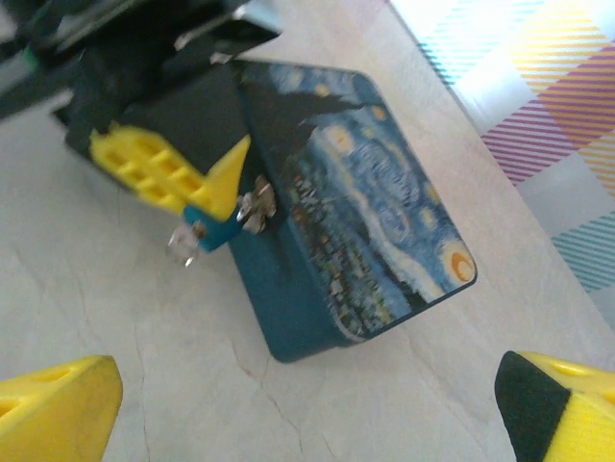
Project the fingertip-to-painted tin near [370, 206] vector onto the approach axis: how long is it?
The painted tin near [370, 206] is 0.14 m ahead.
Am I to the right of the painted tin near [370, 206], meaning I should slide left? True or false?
false
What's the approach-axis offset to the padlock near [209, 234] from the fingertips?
The padlock near [209, 234]: 0.09 m.
